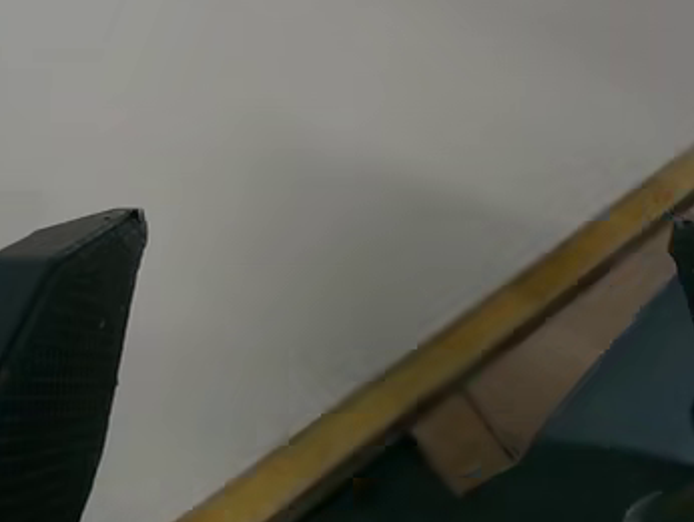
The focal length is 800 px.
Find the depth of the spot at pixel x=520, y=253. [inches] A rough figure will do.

6 inches

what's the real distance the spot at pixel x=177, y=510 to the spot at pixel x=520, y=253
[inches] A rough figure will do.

3 inches

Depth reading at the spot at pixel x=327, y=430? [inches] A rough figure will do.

5 inches

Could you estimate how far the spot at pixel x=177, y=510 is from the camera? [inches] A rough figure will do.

5 inches

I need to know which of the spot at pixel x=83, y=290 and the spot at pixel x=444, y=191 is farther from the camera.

The spot at pixel x=444, y=191

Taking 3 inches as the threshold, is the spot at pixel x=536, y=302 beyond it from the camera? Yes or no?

Yes

